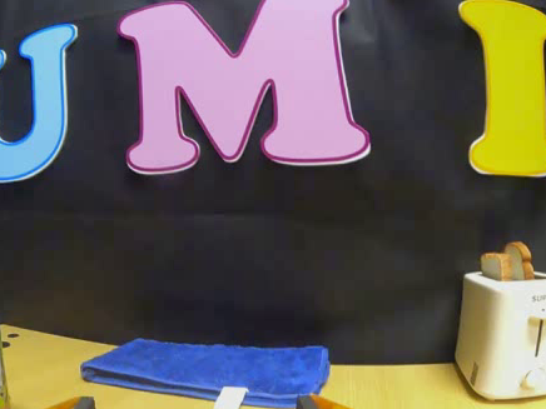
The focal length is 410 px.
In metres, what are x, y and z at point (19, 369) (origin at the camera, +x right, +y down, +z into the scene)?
(-0.408, 0.310, 0.514)

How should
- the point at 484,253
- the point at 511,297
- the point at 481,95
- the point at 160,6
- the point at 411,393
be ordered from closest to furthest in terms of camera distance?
the point at 511,297 → the point at 411,393 → the point at 481,95 → the point at 484,253 → the point at 160,6

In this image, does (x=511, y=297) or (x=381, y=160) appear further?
(x=381, y=160)

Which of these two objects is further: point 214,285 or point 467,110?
point 214,285

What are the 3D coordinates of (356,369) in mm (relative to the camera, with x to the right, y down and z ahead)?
(144, 294, 589)

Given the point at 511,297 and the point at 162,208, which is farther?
the point at 162,208

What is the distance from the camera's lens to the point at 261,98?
0.592 metres

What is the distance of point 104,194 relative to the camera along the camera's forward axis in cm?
66.5

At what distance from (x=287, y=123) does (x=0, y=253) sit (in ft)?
2.190

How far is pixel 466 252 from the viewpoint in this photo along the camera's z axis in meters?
0.564

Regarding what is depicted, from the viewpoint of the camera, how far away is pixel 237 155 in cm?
61.5

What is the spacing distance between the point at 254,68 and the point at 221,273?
14.78 inches

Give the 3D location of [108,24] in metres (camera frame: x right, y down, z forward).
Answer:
(-0.285, -0.388, 0.632)

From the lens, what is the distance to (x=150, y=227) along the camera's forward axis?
65.8 cm

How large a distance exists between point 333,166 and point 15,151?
1.990 feet

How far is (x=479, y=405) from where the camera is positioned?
15.38 inches

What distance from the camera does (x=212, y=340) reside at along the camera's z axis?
664 mm

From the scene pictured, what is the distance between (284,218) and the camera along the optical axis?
2.021 ft

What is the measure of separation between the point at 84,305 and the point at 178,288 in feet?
0.710

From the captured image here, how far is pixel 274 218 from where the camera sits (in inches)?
24.35

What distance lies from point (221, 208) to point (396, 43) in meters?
0.401

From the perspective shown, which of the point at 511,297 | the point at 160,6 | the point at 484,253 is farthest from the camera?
the point at 160,6

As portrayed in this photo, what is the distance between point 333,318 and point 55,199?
56.0 centimetres
